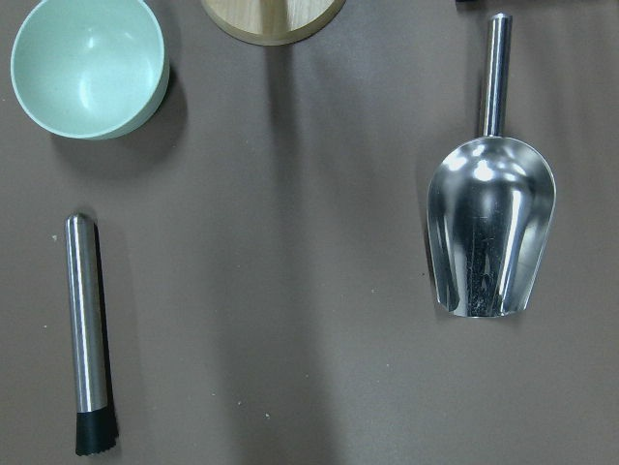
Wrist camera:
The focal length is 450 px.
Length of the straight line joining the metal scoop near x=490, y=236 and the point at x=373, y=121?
That's roughly 14.0 centimetres.
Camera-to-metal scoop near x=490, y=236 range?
It's roughly 35.2 centimetres from the lens.
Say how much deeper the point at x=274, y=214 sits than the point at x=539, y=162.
That's about 6.5 centimetres.
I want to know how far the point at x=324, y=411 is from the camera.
Around 38.2 centimetres.
